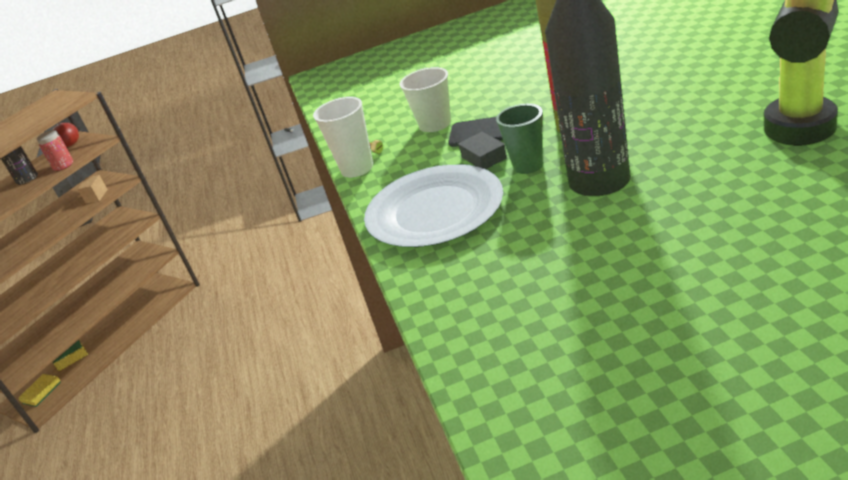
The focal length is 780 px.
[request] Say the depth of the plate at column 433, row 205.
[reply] Around 1.2 metres
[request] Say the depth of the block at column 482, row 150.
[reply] Around 1.2 metres
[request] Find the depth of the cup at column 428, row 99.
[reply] Around 1.3 metres
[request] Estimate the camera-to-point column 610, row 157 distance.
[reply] Around 1.1 metres
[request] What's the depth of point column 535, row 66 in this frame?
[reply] Around 1.5 metres
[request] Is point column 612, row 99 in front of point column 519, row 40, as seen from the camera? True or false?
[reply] True
